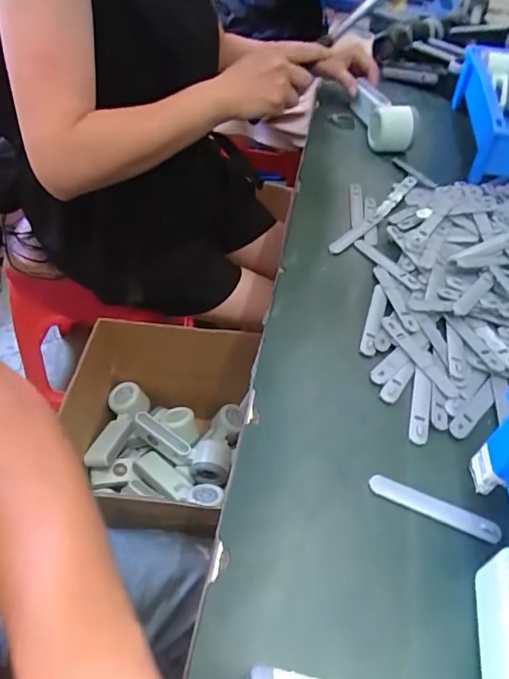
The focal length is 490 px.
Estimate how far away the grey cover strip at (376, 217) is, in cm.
58.6
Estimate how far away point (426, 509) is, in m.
0.353
